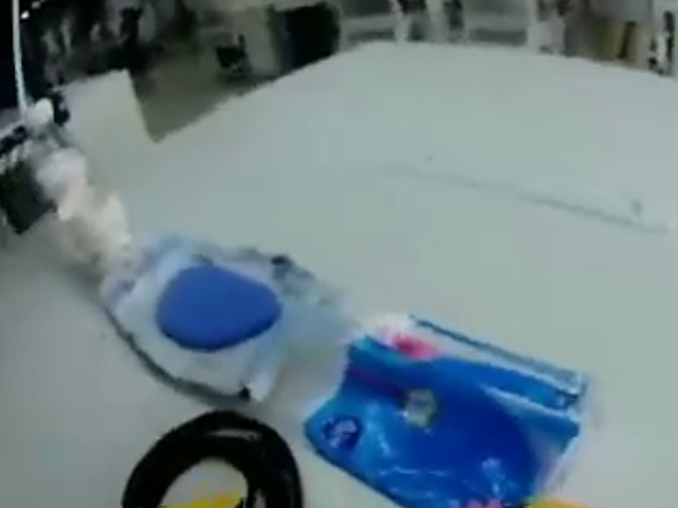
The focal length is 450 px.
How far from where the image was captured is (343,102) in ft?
2.295

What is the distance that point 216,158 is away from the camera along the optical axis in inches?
23.54

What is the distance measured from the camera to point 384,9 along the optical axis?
2.550 m

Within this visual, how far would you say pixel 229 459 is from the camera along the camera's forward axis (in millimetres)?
226

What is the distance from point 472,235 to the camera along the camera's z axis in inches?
14.07

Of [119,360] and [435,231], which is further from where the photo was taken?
[435,231]

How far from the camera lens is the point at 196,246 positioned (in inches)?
15.52

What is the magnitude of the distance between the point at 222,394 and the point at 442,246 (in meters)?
0.199

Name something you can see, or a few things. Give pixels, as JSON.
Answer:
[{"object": "cable", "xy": [272, 491]}]

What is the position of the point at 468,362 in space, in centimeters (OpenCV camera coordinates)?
(6.8, 5.7, 22.9)

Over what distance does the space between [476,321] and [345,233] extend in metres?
0.149

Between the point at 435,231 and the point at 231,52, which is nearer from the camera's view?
the point at 435,231

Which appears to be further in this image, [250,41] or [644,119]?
[250,41]

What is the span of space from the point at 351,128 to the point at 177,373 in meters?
0.419

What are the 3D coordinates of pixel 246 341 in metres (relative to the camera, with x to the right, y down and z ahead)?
(-0.062, 0.057, 0.294)

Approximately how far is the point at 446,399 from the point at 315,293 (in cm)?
12.9

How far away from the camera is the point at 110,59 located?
12.965 feet

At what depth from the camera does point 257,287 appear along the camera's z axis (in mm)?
334
